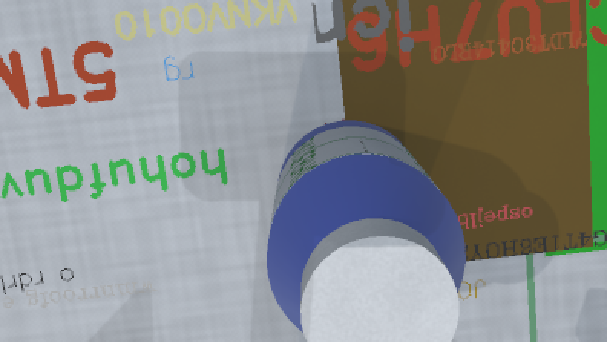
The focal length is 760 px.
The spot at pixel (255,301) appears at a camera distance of 0.253 m.
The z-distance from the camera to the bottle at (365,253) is 0.140 m.
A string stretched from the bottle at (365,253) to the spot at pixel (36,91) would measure 0.143 m.
